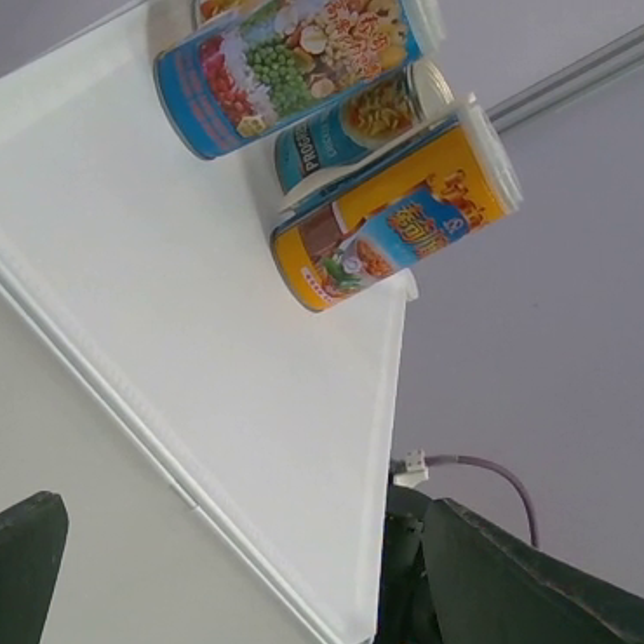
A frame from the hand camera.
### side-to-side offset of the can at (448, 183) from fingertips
Around 11.4 centimeters right.

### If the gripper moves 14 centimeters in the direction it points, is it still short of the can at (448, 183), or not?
Yep.

